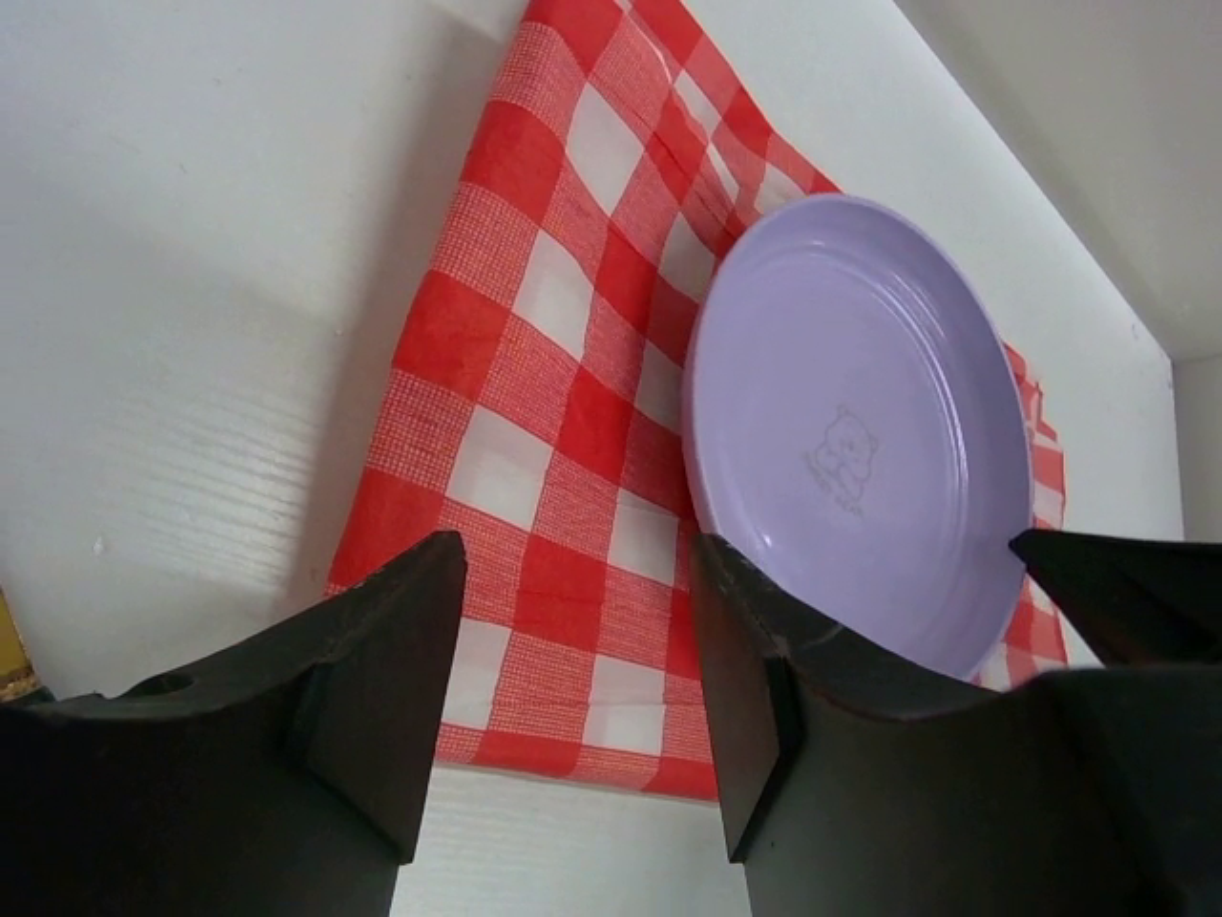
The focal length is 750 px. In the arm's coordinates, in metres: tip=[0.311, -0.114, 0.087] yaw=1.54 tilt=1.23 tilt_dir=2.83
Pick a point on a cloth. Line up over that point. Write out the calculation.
Cloth: at (554, 381)
Going straight down, the gripper lands at: (415, 581)
Gap right in the image ≈ 0.028 m
Gap up in the image ≈ 0.059 m
Image right, in the arm's axes = (cos(yaw), sin(yaw)) = (cos(1.54), sin(1.54)) = (0.031, 1.000)
Image up, in the arm's axes = (-sin(yaw), cos(yaw)) = (-1.000, 0.031)
Move = gap right * image right + gap up * image up = 0.028 * (0.031, 1.000) + 0.059 * (-1.000, 0.031) = (-0.058, 0.030) m
New position = tip + move = (0.311, -0.114) + (-0.058, 0.030) = (0.253, -0.084) m
Distance to move = sqrt((-0.058)^2 + 0.030^2) = 0.065 m
Lined up before moving (within 0.02 m)? 0.065 >= 0.02, so no
